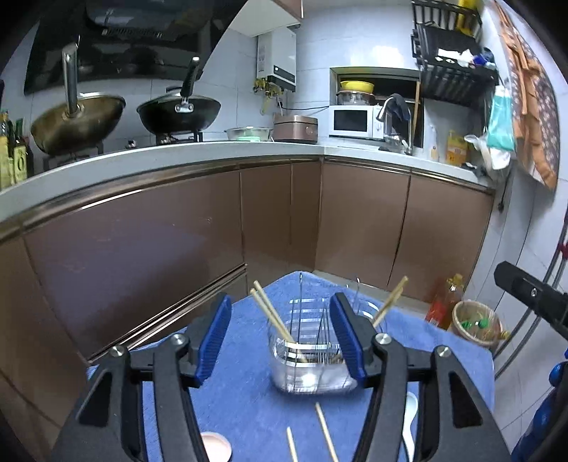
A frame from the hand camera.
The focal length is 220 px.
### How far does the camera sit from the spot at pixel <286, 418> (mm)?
~228 millimetres

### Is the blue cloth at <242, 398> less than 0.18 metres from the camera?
no

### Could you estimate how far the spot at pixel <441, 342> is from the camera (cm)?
~32.3 centimetres

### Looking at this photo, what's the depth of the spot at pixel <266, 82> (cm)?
~120.1 centimetres

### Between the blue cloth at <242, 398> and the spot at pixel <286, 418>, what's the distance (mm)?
~72 millimetres

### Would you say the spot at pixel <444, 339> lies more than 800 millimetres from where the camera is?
no

